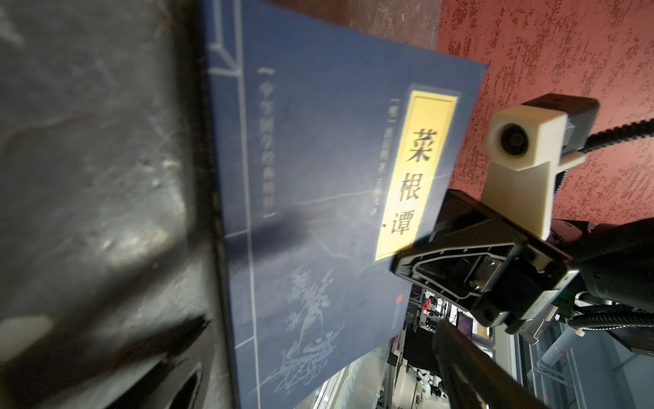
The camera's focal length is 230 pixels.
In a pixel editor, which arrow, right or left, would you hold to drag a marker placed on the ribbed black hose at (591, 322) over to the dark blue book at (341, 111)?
left
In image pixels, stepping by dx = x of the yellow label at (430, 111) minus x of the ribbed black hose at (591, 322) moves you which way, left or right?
left
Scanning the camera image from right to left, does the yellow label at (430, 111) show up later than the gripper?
no
